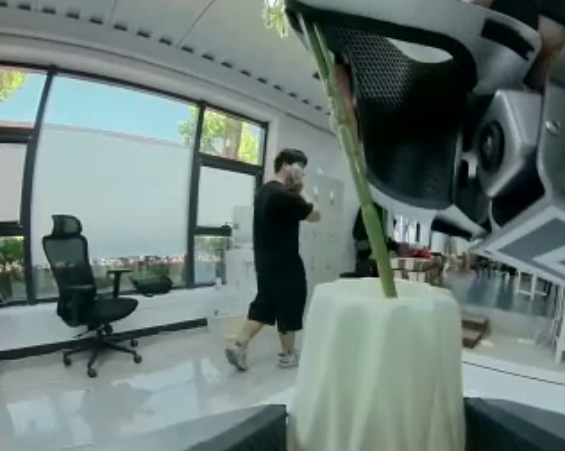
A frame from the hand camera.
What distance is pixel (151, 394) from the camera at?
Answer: 154.7 cm
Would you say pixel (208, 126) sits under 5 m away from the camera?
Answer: Yes
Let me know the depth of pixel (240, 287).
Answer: 278.7 cm
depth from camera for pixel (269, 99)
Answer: 337.3 cm
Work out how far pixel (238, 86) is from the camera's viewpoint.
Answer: 312.3 cm
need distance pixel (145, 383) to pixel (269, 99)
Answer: 318.9 cm
